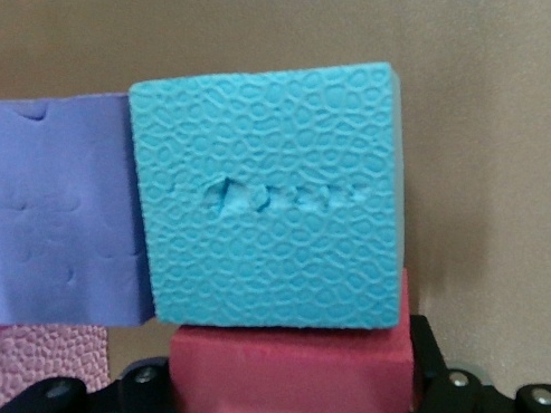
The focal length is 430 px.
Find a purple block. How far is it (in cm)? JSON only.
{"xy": [51, 208], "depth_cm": 10.7}
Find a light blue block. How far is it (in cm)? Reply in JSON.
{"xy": [268, 208], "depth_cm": 9.6}
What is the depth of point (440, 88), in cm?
14.4
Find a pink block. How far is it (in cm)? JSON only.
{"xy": [41, 352], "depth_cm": 14.7}
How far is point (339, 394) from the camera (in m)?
0.103
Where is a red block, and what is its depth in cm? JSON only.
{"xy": [294, 381], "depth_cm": 10.4}
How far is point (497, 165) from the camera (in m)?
0.145
